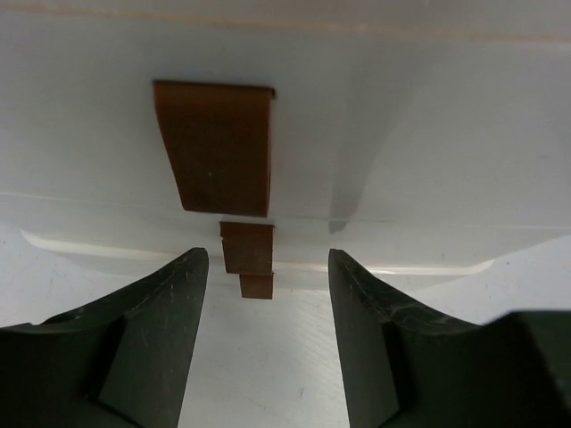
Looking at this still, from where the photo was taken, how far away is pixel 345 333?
11.1cm

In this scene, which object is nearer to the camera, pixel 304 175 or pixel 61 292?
pixel 304 175

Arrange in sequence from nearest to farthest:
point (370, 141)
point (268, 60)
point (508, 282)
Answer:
point (268, 60), point (370, 141), point (508, 282)

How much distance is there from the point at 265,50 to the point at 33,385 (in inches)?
2.58

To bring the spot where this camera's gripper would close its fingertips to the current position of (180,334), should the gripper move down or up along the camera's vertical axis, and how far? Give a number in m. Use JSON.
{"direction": "down", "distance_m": 0.021}

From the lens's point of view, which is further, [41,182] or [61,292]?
[61,292]

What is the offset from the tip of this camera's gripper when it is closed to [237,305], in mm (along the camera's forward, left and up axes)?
(107, 25, -48)

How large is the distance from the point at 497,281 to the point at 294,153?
9.64 inches

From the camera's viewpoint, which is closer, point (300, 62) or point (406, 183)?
point (300, 62)

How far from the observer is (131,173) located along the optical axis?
4.38 inches

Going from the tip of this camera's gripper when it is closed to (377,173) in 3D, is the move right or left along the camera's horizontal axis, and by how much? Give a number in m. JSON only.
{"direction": "right", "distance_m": 0.035}

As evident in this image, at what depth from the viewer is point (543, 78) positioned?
7.0cm

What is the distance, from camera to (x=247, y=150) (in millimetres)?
73

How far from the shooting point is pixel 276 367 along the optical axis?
0.243 metres

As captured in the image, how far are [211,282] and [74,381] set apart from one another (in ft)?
0.669

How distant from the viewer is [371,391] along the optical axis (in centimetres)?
8.1

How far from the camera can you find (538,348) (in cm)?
3.4

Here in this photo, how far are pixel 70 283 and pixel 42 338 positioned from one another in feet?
0.813

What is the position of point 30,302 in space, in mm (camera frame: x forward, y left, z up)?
(255, 182, -63)

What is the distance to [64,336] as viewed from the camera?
52 mm

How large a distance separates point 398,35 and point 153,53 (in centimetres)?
4.5

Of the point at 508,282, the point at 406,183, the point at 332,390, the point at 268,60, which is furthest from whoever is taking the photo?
the point at 508,282

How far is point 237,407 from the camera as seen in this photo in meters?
0.235

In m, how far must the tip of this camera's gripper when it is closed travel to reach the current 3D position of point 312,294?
0.121

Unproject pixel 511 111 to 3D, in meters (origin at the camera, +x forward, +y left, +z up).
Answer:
(0.079, -0.053, 0.024)

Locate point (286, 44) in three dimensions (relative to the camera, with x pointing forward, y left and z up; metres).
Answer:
(0.062, -0.001, 0.031)

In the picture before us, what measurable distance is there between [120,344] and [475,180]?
0.107 metres
